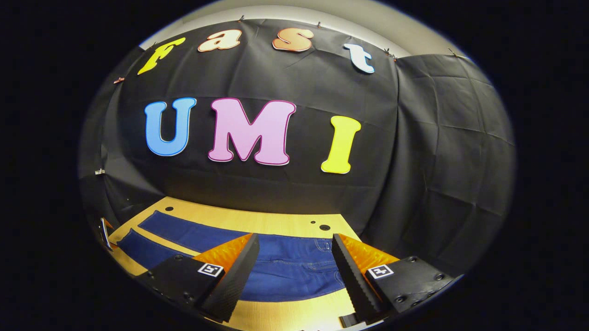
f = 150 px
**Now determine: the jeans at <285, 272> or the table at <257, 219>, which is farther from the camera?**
the table

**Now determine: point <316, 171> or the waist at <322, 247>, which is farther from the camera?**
point <316, 171>

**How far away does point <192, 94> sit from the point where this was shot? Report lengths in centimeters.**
45.4 centimeters

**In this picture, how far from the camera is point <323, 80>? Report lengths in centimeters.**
52.6 centimeters

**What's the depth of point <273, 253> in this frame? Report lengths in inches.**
16.8 inches

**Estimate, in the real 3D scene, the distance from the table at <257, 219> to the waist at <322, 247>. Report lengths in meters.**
0.318 meters

